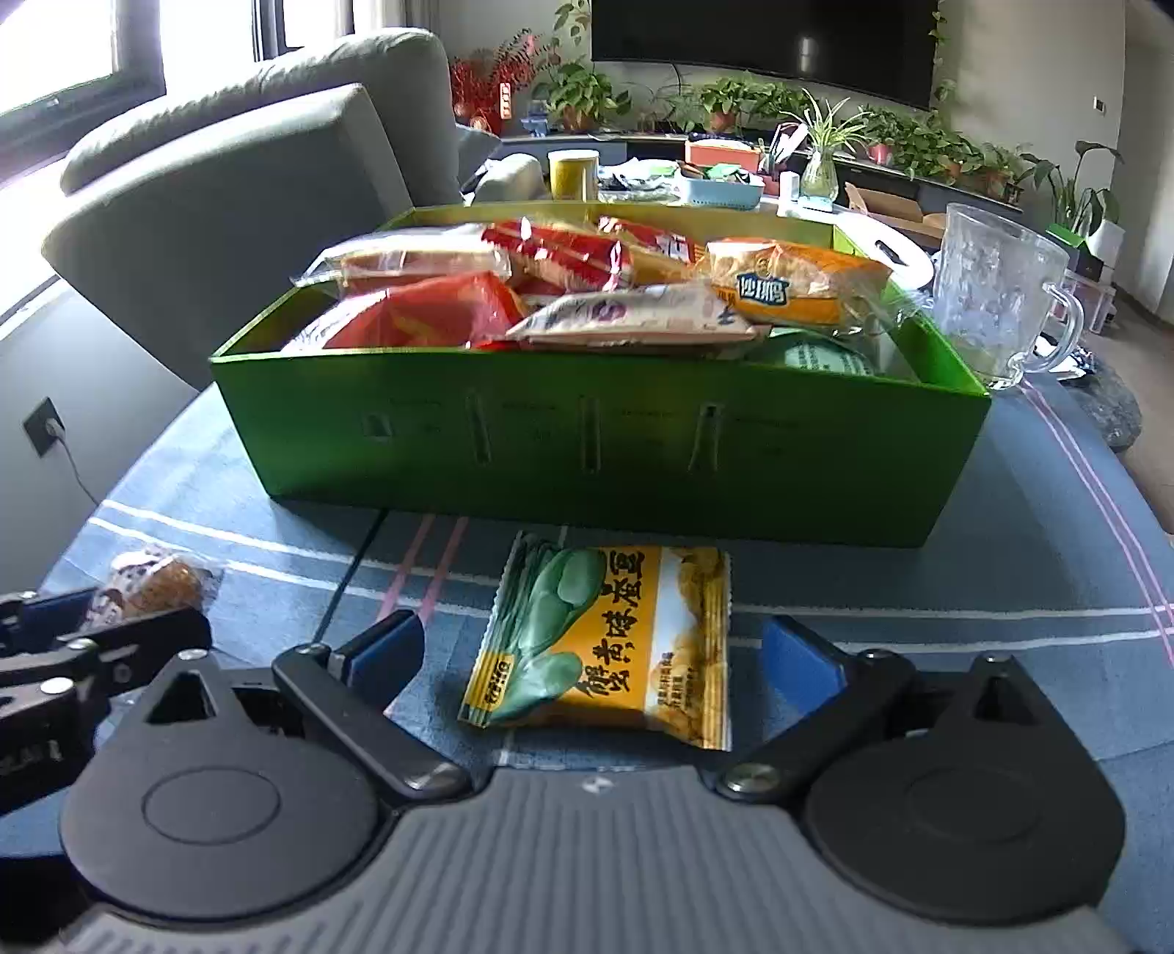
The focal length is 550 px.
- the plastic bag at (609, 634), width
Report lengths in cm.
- about 6.7 cm
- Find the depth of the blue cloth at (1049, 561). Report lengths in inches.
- about 6.5 in
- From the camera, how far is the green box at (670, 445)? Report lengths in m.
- about 0.159 m
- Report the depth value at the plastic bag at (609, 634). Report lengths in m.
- about 0.140 m
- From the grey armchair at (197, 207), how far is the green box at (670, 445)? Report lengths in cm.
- about 55.6 cm
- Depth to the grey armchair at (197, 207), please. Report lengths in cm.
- about 39.0 cm
